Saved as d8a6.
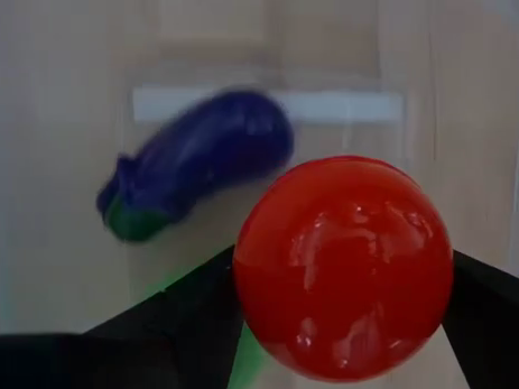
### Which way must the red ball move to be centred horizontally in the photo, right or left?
left

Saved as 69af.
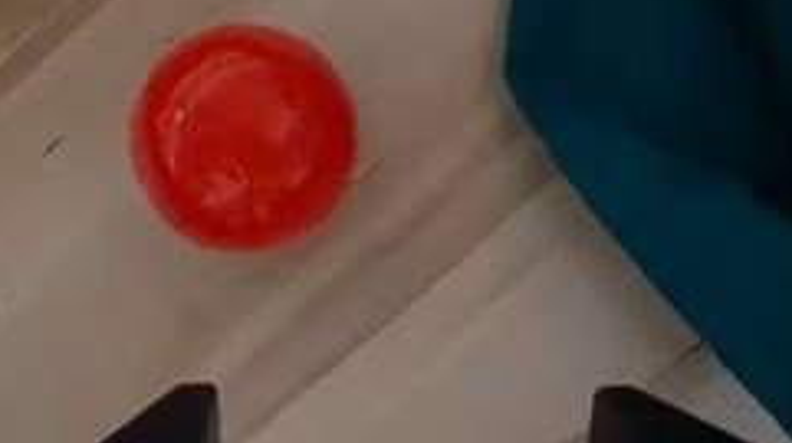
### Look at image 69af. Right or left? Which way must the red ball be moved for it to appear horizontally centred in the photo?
right

